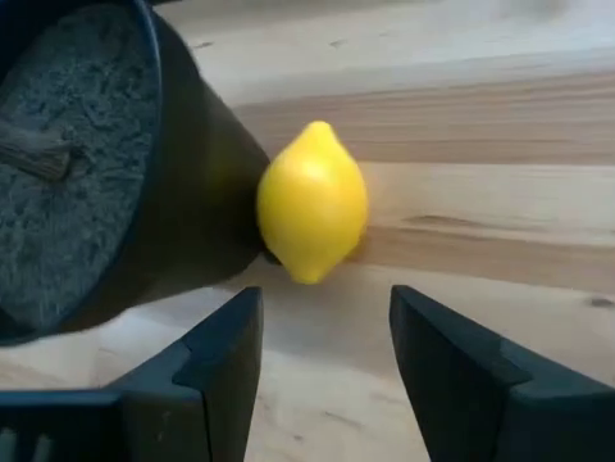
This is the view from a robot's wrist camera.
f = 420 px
less depth (the yellow lemon located at <311, 220> vs pixel <238, 357>): pixel <238, 357>
line length the black plant pot located at <67, 180> to pixel <160, 127>: 0.05 m
the black plant pot located at <67, 180> distance from lens: 0.14 m
camera depth of pixel <160, 127>: 0.11 m
pixel <383, 205> depth value: 0.18 m
farther from lens, pixel <470, 57> or pixel <569, 440>: pixel <470, 57>
